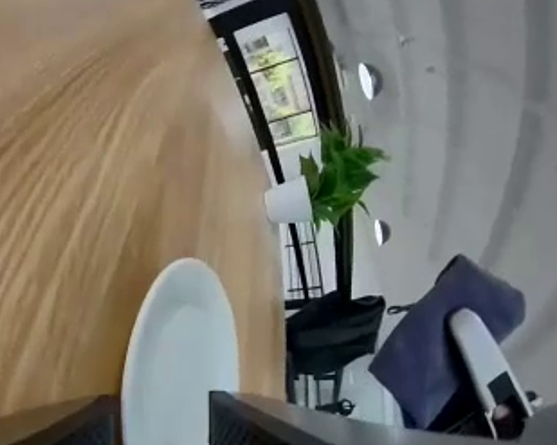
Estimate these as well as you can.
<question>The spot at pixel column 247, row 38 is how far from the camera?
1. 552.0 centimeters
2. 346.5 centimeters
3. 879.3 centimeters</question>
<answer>1. 552.0 centimeters</answer>
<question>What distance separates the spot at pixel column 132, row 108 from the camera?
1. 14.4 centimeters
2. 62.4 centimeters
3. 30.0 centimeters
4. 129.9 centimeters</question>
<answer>1. 14.4 centimeters</answer>
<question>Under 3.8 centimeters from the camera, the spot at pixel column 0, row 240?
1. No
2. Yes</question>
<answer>1. No</answer>
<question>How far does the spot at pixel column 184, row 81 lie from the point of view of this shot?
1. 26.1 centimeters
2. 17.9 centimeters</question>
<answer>1. 26.1 centimeters</answer>
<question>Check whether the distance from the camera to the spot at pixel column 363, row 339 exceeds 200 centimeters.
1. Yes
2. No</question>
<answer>2. No</answer>
